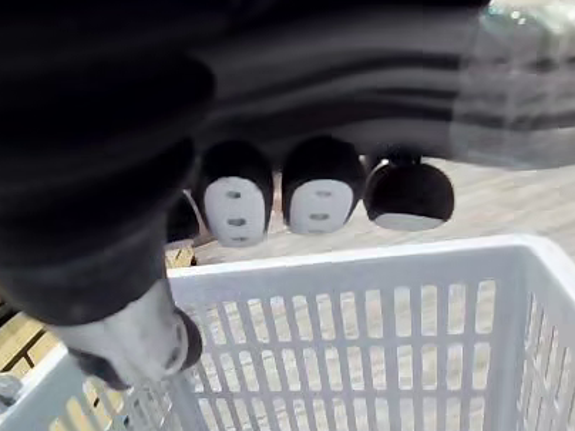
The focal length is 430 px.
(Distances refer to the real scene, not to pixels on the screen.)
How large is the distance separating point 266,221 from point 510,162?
0.163 ft

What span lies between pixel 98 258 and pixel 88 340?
0.021 meters

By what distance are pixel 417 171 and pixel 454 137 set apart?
0.047 ft

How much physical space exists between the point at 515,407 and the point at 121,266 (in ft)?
0.949

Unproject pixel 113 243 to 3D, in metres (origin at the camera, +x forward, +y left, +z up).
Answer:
(0.064, 0.027, -0.004)

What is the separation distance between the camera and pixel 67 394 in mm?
216

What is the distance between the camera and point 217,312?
0.314 metres

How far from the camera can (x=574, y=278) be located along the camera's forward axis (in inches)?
7.51

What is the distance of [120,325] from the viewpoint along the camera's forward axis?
75mm

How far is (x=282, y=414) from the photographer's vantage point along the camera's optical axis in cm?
31.6

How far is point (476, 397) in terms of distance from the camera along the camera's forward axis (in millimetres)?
301

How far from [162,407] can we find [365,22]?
304mm

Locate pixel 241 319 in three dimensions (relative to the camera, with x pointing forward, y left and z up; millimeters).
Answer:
(294, 32, -72)

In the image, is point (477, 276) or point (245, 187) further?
point (477, 276)

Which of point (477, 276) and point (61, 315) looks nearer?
point (61, 315)

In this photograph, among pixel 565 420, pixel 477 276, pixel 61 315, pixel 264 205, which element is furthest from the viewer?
pixel 477 276

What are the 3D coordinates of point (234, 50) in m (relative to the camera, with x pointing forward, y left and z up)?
(0.078, 0.010, 0.029)

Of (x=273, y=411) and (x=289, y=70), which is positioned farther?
(x=273, y=411)

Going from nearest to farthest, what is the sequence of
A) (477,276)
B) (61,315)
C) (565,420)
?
1. (61,315)
2. (565,420)
3. (477,276)

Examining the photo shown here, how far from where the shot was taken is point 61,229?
0.058 metres

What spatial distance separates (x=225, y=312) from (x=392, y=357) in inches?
4.49

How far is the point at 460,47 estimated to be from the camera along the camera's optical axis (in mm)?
80

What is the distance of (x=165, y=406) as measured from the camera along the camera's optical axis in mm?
307
